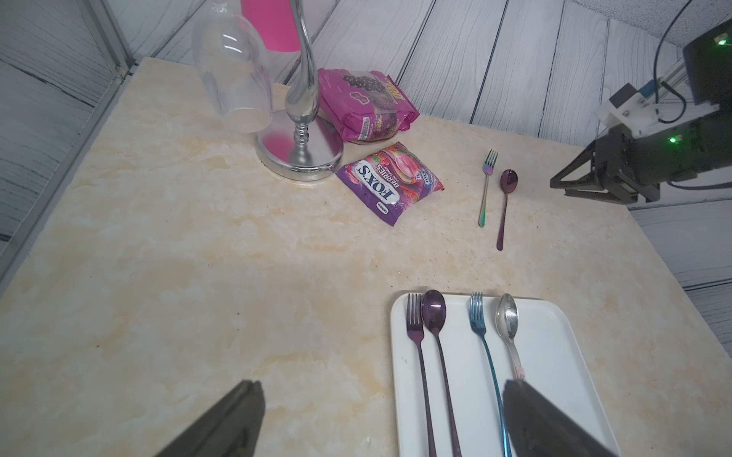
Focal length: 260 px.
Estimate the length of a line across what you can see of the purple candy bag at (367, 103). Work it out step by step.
Actual span ≈ 13.1 cm
Edges: (366, 142), (369, 72)
Apparent span = sqrt((369 - 366)^2 + (142 - 72)^2) = 70 px
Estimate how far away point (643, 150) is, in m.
0.302
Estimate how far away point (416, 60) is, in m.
0.553
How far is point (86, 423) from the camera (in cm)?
22.1
